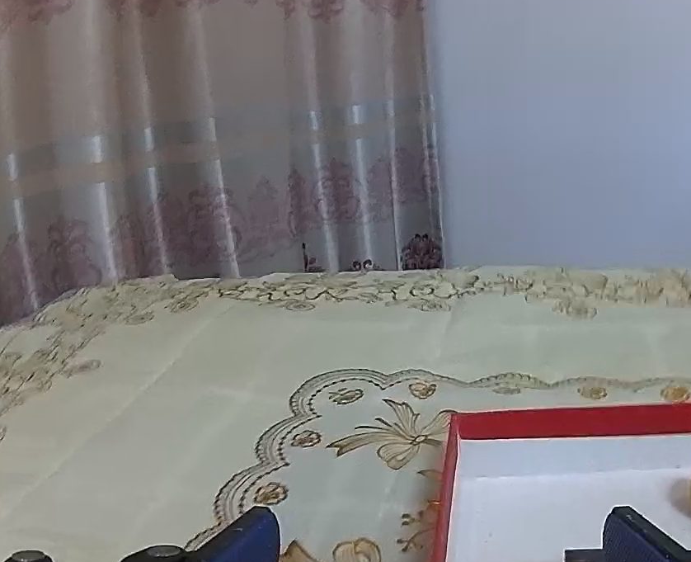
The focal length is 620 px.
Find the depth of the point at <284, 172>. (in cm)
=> 104.0 cm
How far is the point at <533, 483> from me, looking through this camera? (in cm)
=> 26.5 cm
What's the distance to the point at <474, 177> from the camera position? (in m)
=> 1.269 m
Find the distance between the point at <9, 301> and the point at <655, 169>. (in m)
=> 1.094 m
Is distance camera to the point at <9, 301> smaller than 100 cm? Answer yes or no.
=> Yes
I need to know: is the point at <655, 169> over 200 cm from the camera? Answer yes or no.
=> No
